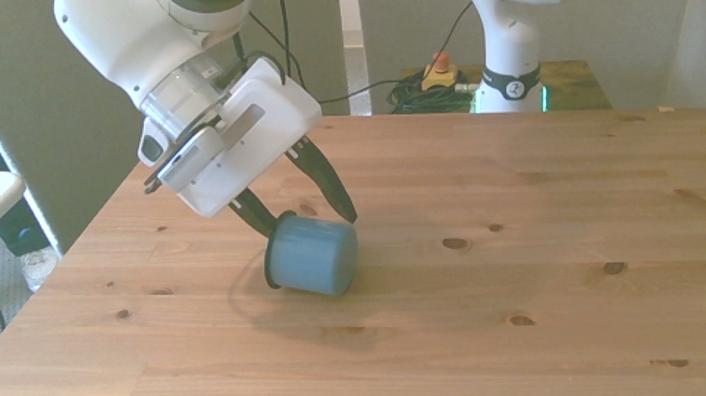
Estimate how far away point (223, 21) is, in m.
0.554
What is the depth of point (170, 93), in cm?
52.8
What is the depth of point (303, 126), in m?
0.531
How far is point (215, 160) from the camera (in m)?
0.580
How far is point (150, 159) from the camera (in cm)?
58.2
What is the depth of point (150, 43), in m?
0.526
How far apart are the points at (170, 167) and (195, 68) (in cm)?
11.8
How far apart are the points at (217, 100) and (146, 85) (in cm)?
6.4
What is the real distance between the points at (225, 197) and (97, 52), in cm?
18.3
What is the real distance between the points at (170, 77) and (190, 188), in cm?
13.6
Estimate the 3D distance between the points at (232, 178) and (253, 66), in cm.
12.5
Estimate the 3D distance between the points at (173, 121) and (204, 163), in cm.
6.8
